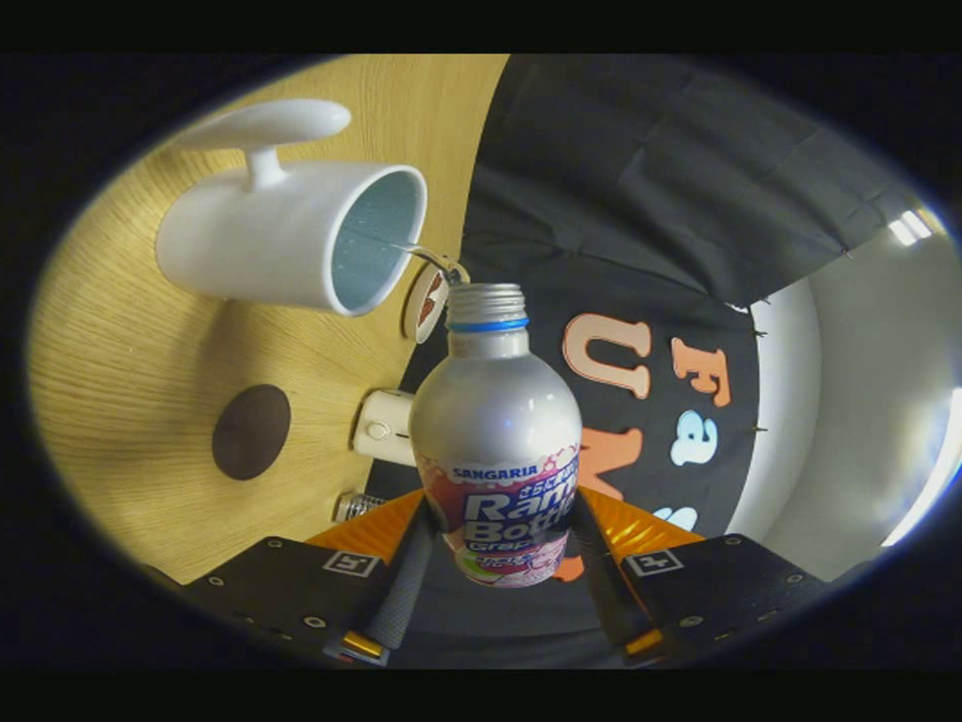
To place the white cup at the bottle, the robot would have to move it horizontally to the right in the image.
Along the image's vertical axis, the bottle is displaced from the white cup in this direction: down.
